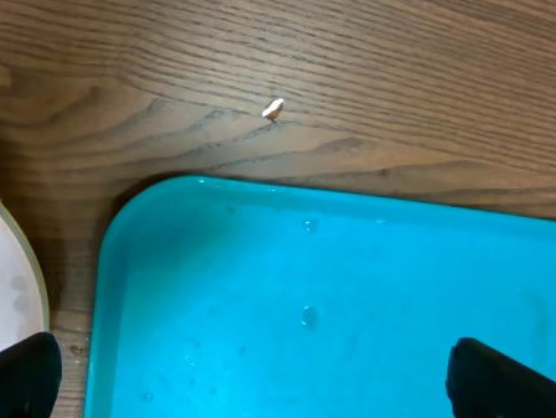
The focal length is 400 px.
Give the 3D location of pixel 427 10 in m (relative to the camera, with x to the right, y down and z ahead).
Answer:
(0.085, -0.113, 0.233)

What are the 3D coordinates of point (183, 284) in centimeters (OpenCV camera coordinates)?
(-5.4, 4.3, 22.7)

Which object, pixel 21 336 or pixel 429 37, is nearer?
pixel 21 336

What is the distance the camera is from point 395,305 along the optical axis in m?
0.274

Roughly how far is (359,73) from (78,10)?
0.148 m

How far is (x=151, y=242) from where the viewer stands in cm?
21.6

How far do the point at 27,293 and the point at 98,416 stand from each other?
0.093 m

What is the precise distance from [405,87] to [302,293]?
0.451ft

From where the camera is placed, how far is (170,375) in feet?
0.778

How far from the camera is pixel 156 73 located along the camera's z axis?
0.199 metres

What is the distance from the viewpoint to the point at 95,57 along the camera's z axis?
18.9 centimetres

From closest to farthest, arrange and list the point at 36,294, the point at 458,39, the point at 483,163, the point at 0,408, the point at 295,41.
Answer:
the point at 0,408
the point at 36,294
the point at 295,41
the point at 458,39
the point at 483,163

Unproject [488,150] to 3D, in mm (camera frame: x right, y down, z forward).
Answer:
(136, -38, 269)

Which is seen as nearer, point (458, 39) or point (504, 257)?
point (458, 39)

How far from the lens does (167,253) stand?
22.0 cm

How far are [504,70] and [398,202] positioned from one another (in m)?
0.107

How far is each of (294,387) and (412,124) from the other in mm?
184

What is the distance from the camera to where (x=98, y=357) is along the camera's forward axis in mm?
217

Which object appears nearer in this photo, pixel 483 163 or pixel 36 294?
pixel 36 294

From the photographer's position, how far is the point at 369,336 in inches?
10.77

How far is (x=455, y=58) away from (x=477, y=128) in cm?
4.7

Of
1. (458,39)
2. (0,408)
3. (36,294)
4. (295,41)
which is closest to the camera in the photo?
(0,408)

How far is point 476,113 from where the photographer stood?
0.850 ft
